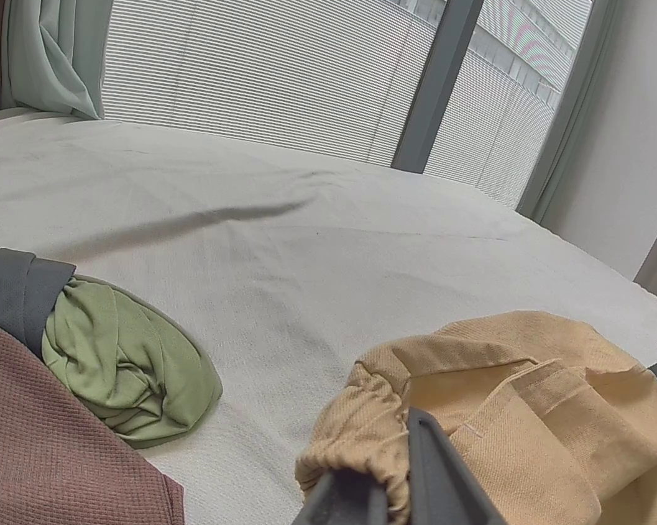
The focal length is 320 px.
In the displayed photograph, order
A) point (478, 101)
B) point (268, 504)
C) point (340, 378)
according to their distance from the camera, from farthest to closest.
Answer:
point (478, 101), point (340, 378), point (268, 504)

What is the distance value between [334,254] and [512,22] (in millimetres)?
1692

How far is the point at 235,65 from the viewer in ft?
3.288

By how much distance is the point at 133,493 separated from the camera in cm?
13.8

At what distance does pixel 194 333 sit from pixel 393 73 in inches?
54.26

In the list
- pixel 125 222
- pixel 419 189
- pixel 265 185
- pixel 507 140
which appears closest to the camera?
pixel 125 222

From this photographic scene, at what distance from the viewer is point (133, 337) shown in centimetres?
20.4

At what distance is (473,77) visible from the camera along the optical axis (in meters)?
1.315

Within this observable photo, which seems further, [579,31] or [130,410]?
[579,31]

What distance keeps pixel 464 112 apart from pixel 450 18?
1.501 feet

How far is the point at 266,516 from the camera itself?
15.8 cm

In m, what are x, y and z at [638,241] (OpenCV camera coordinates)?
(1.776, -0.100, 1.329)

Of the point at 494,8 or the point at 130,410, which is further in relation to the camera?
the point at 494,8

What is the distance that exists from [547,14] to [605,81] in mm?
612

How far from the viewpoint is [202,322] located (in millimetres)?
284

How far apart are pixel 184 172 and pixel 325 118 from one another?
809 mm

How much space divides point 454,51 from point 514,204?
113.9 cm

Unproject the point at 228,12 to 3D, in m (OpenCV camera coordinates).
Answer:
(-0.366, -0.812, 0.894)

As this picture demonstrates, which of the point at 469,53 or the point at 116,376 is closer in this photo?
the point at 116,376

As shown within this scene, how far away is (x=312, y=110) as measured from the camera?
1.207 meters

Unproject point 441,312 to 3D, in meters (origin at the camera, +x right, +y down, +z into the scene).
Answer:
(0.140, 0.065, 0.387)

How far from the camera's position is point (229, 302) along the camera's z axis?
1.040ft

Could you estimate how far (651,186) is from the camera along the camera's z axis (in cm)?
123.7
